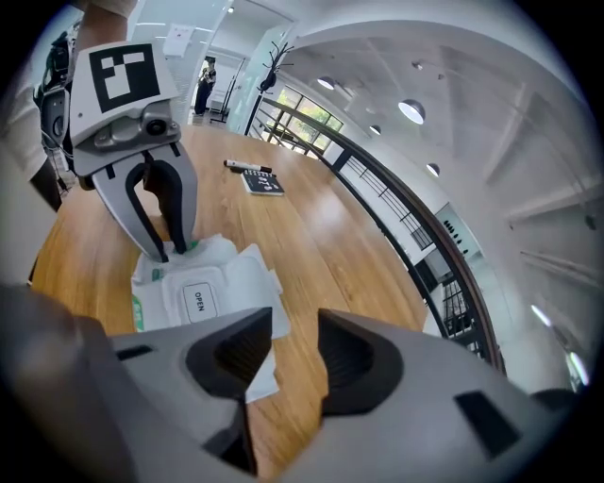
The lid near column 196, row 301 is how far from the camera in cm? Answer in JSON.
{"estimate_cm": 11.7}

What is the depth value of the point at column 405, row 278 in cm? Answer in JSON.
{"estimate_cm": 45.8}

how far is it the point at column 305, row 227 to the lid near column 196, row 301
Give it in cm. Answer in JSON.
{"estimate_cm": 26.7}

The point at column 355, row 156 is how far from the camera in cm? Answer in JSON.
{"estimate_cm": 79.2}

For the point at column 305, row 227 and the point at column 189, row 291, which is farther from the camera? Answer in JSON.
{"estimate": "point at column 305, row 227"}

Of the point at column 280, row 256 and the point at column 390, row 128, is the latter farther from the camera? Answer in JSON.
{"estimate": true}

